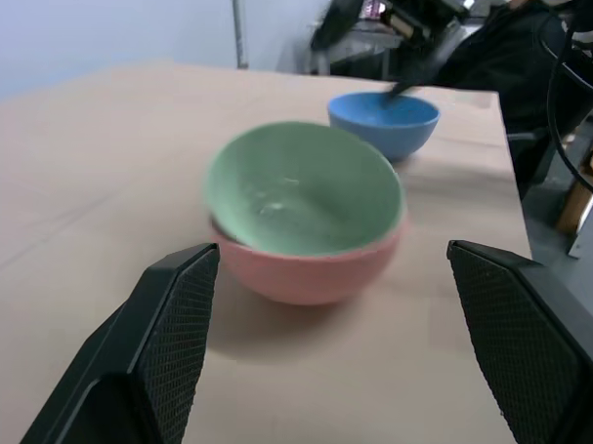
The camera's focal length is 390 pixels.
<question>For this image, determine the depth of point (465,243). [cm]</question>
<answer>10 cm.</answer>
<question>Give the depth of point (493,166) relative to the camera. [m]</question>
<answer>0.43 m.</answer>
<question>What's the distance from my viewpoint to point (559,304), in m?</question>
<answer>0.07 m.</answer>
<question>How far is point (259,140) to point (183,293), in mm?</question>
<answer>217 mm.</answer>
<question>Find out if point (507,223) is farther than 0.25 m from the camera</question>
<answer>Yes.</answer>
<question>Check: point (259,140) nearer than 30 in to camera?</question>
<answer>Yes.</answer>
